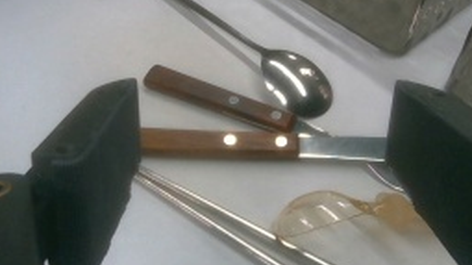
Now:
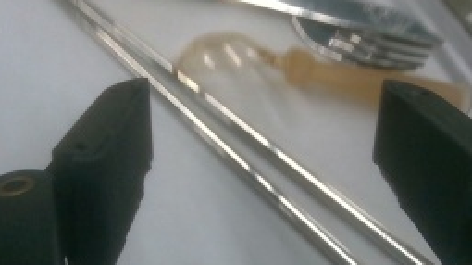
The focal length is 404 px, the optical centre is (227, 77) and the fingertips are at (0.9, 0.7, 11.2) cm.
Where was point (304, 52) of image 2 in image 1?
[394, 196]
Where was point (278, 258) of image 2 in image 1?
out of view
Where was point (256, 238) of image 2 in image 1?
out of view
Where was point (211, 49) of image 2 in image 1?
[306, 210]
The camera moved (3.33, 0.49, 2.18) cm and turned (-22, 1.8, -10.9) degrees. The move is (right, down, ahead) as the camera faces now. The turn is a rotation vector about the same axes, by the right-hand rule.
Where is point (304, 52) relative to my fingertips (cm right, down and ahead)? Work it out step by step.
Match in image 1: (394, 196)
Lens distortion: small
Without the rotation = (394, 196) rotated by (22, -1.8, 10.9) degrees = (362, 64)
Parallax in x = 362 - 304 = 58 px
Pixels from centre = 362 - 227 = 135 px
Depth = (focal length * move right - pixels from centre * move ahead) / parallax = (404 * 3.33 - 135 * 2.18) / 58 = (1345.32 - 294.3) / 58 = 1051.02 / 58 = 18.1 cm
Right of the camera = (x - centre x) * depth / focal length = (304 - 227) * 18.1 / 404 = 3.4 cm
Down from the camera = (y - centre y) * depth / focal length = (52 - 77) * 18.1 / 404 = -1.1 cm
Offset = (right, down, depth) - fingertips = (3.4, -1.1, 18.1) - (0.9, 0.7, 11.2) = (2.5, -1.8, 6.9) cm
Between the fingers? no
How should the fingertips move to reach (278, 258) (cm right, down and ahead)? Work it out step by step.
Match in image 1: out of view, so can't triangulate
Depth by eye ~ 15.9 cm
Right of the camera = (x - centre x) * depth / focal length = (278 - 227) * 15.9 / 404 = 2.0 cm
Down from the camera = (y - centre y) * depth / focal length = (258 - 77) * 15.9 / 404 = 7.1 cm
Offset = (right, down, depth) - fingertips = (2.0, 7.1, 15.9) - (0.9, 0.7, 11.2) = (1.1, 6.4, 4.7) cm
Between the fingers? no
